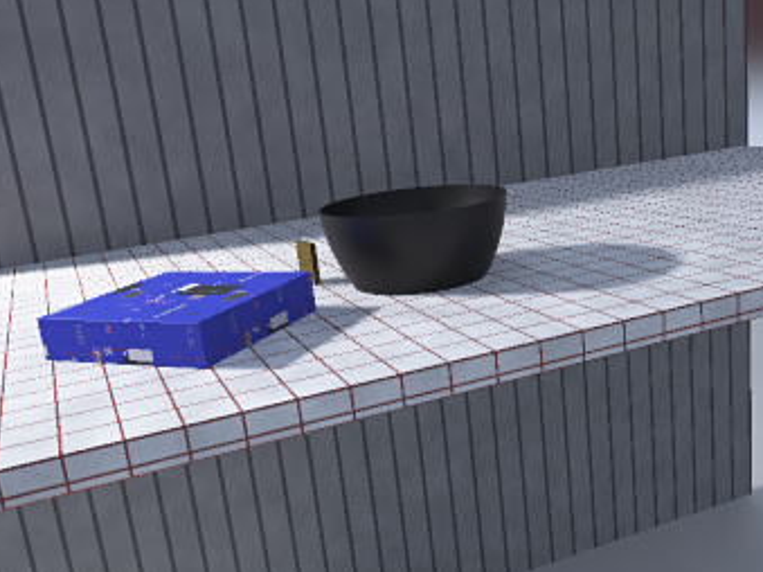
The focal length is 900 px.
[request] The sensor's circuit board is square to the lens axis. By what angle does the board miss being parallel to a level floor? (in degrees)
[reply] 77
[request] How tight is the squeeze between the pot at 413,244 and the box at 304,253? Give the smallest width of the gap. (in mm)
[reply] 20
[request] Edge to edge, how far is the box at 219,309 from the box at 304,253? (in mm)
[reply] 101
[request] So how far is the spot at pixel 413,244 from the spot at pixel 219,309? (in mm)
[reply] 218
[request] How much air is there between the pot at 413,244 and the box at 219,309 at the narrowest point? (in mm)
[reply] 52
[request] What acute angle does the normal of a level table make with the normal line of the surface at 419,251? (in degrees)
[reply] 73
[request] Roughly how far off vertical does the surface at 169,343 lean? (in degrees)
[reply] 0
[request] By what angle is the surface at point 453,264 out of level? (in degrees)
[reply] 67
